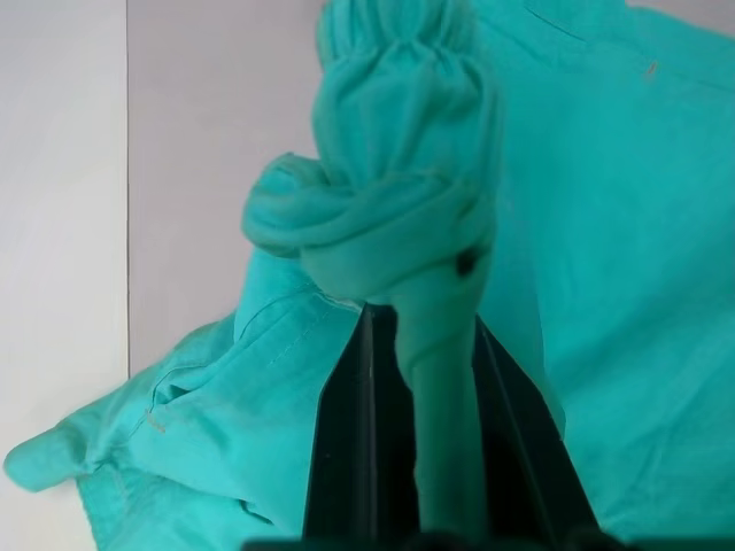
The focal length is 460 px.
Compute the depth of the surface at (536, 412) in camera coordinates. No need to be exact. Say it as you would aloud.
Seven centimetres
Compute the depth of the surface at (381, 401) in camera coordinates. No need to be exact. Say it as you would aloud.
Six centimetres
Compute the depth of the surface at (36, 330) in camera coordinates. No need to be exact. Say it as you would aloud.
Twenty-eight centimetres
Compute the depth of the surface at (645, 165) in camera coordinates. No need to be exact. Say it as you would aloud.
Nineteen centimetres
